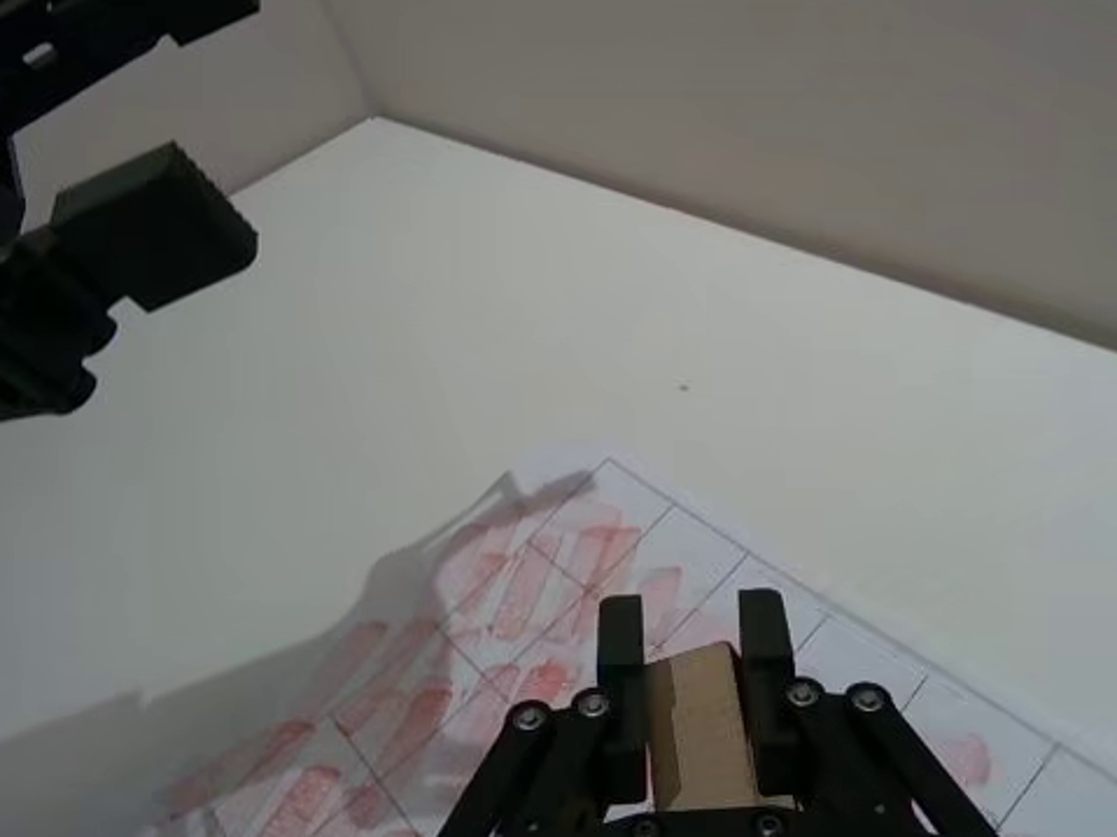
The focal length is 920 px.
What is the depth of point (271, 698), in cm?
28.9
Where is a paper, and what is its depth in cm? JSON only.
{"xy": [551, 572], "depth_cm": 28.3}
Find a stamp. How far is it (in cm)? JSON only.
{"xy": [703, 723], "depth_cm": 14.8}
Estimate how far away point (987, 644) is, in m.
0.220
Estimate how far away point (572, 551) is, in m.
0.286
